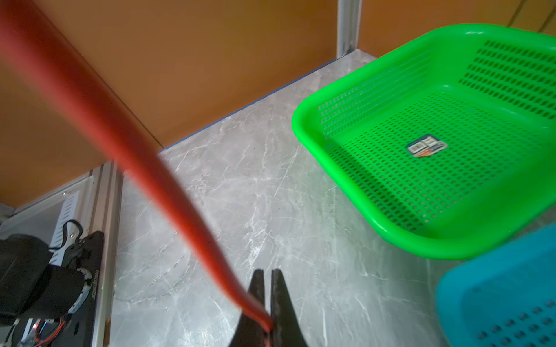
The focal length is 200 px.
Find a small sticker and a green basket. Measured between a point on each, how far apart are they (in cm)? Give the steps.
Small sticker: at (423, 147), depth ~ 32.8 cm
Green basket: at (464, 87), depth ~ 37.0 cm
Gap in the image plane ~ 15.7 cm
Depth gap = 37.0 - 32.8 = 4.2 cm
Straight-line distance = sqrt(gap in the image plane**2 + depth gap**2) = sqrt(15.7**2 + 4.2**2) = 16.3 cm
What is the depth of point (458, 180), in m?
0.287
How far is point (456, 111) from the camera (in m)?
0.356
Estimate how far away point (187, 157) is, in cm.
46.3
